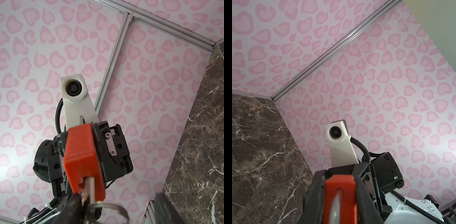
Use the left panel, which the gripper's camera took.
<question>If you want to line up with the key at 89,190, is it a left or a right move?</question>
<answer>left</answer>
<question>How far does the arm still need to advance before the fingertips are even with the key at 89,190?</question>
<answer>0.3 inches</answer>
